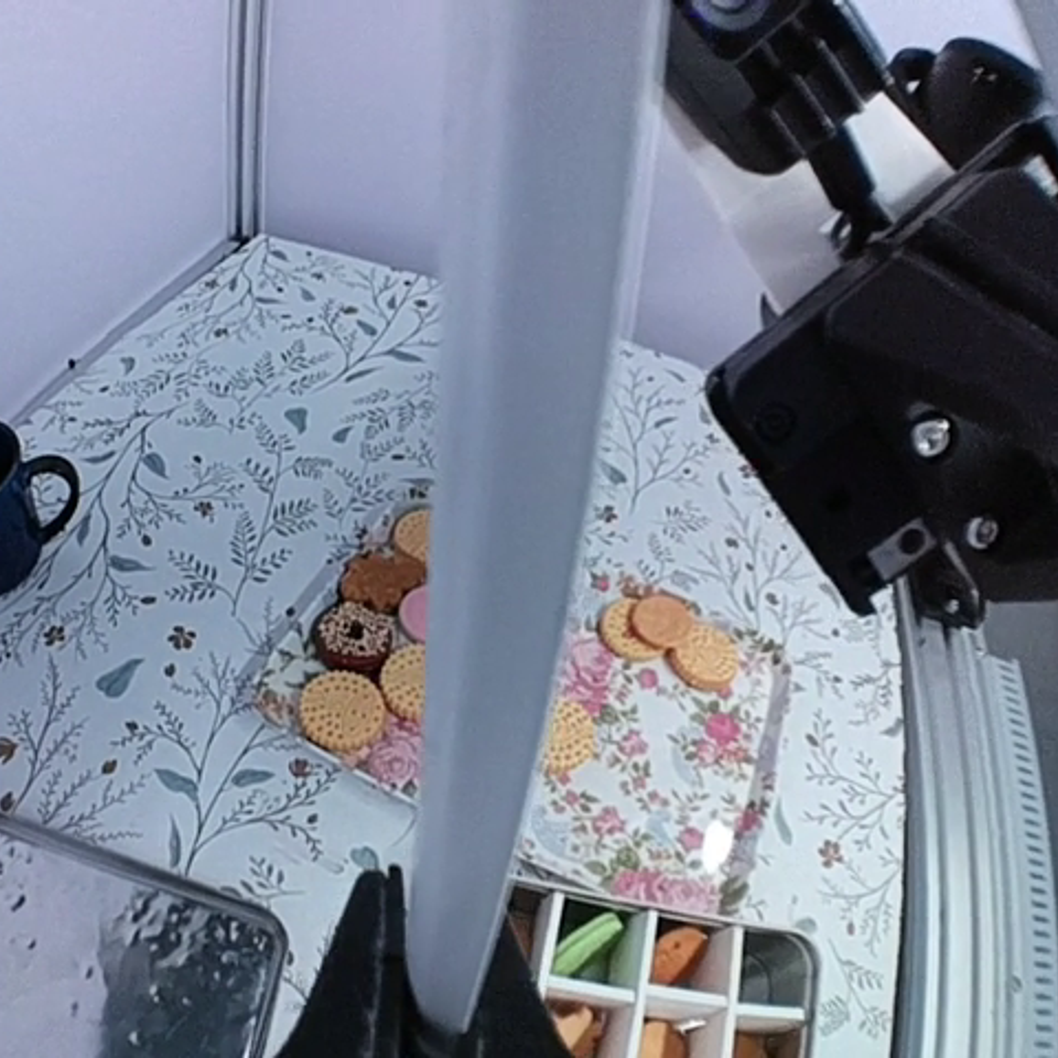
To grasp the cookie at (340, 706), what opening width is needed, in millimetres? 45 mm
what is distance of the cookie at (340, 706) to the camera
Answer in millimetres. 398 mm
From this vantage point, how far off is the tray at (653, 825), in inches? 14.9 in
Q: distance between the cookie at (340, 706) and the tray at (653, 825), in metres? 0.185 m
